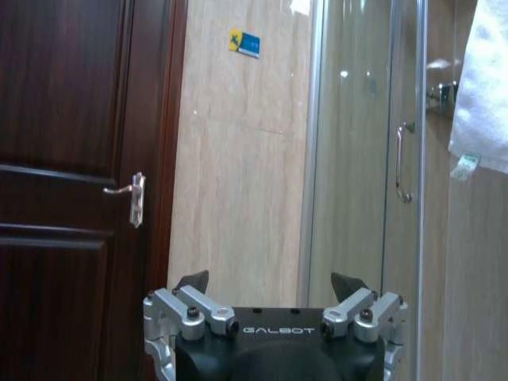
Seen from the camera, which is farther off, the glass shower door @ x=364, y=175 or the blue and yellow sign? the blue and yellow sign
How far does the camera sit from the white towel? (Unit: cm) 50.8 centimeters
